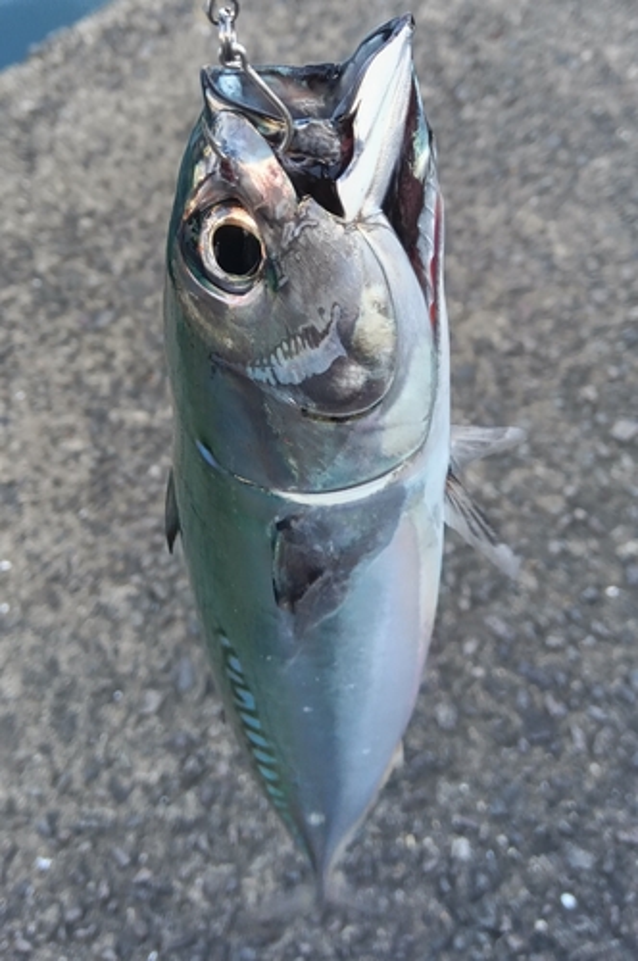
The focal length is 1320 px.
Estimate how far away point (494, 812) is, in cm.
59.5
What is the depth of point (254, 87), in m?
0.38
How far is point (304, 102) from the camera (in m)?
0.39
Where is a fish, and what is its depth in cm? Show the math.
Position in the image: (319, 423)
Edges: (312, 70), (327, 892)
Apparent span = √((327 − 312)² + (892 − 70)²) = 822 px
Actual span ≈ 25.0 cm
Depth = focal length × actual span / apparent span = 1320 × 25.0 / 822 = 40.1 cm
